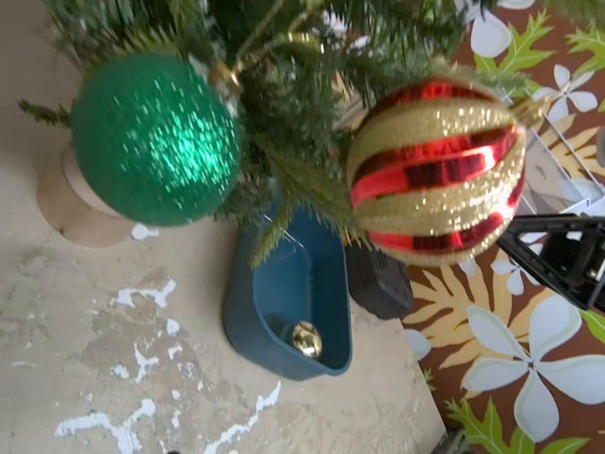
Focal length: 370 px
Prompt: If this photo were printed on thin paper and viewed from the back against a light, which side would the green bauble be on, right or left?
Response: Right

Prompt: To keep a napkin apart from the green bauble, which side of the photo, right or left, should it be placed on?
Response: Right

